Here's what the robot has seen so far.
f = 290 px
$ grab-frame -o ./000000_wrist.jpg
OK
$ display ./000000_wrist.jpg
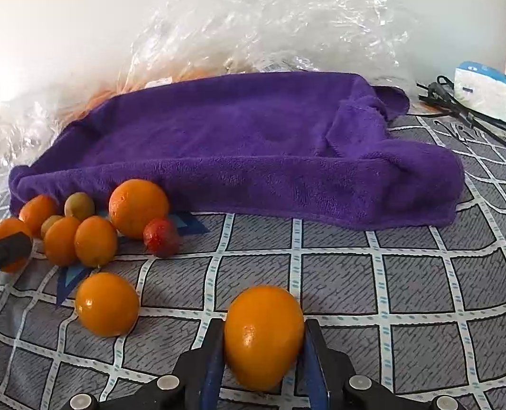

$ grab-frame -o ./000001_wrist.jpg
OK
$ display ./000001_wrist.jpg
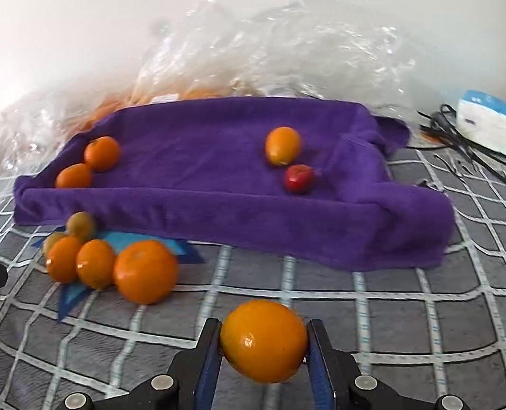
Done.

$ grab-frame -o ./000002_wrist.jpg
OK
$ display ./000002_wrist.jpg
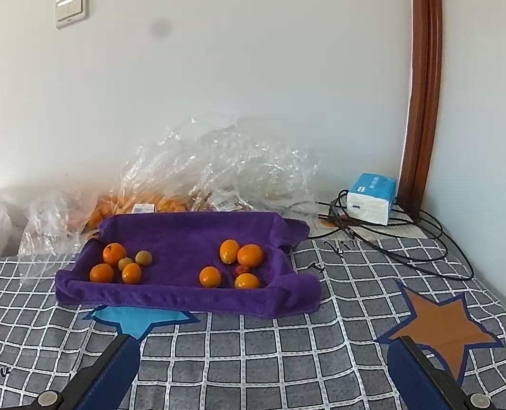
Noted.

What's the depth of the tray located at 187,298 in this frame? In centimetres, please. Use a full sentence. Looking through the camera, the tray located at 187,298 is about 36.2 centimetres away.
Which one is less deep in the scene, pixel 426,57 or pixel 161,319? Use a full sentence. Of pixel 426,57 and pixel 161,319, the shallower in depth is pixel 161,319.
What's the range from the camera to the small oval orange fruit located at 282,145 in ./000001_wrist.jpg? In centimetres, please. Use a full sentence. The estimated depth of the small oval orange fruit located at 282,145 in ./000001_wrist.jpg from the camera is 25.3 centimetres.
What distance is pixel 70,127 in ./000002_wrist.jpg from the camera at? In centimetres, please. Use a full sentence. From where the picture was taken, pixel 70,127 in ./000002_wrist.jpg is about 59.7 centimetres away.
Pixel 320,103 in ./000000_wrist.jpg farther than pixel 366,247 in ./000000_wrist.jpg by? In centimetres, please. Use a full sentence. From the viewpoint, pixel 320,103 in ./000000_wrist.jpg is farther than pixel 366,247 in ./000000_wrist.jpg by approximately 15.1 centimetres.
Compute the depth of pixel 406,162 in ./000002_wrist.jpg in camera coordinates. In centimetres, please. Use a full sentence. Along the camera's viewing axis, pixel 406,162 in ./000002_wrist.jpg is 67.2 centimetres out.
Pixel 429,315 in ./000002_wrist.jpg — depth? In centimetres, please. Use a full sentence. The estimated depth of pixel 429,315 in ./000002_wrist.jpg from the camera is 33.2 centimetres.
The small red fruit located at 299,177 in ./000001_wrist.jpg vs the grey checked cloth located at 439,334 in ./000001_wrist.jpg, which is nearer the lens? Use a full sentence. Between the small red fruit located at 299,177 in ./000001_wrist.jpg and the grey checked cloth located at 439,334 in ./000001_wrist.jpg, the one more in the foreground is the grey checked cloth.
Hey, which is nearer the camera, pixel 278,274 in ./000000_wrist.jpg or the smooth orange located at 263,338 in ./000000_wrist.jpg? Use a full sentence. Between pixel 278,274 in ./000000_wrist.jpg and the smooth orange located at 263,338 in ./000000_wrist.jpg, the lens is nearest to the smooth orange located at 263,338 in ./000000_wrist.jpg.
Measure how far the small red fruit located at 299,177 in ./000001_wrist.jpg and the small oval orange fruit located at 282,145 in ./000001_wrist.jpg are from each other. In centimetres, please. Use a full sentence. The actual distance between the small red fruit located at 299,177 in ./000001_wrist.jpg and the small oval orange fruit located at 282,145 in ./000001_wrist.jpg is close to 4.7 centimetres.
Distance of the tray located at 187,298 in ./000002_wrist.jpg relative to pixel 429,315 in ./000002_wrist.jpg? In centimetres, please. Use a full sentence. The direct distance between pixel 429,315 in ./000002_wrist.jpg and the tray located at 187,298 in ./000002_wrist.jpg works out to 33.6 centimetres.
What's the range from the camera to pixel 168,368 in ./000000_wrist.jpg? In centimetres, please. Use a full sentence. The distance between the camera and pixel 168,368 in ./000000_wrist.jpg comes out to 11.1 centimetres.
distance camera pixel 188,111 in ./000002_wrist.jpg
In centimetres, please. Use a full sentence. The z-distance from the camera to pixel 188,111 in ./000002_wrist.jpg is 61.4 centimetres.
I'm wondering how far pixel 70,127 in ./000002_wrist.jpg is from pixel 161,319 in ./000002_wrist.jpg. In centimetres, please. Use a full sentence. Pixel 70,127 in ./000002_wrist.jpg lies at a distance from pixel 161,319 in ./000002_wrist.jpg of about 53.3 centimetres.
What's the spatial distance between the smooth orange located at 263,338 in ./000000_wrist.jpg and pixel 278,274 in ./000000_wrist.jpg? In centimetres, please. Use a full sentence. From the smooth orange located at 263,338 in ./000000_wrist.jpg to pixel 278,274 in ./000000_wrist.jpg it is 5.5 centimetres.
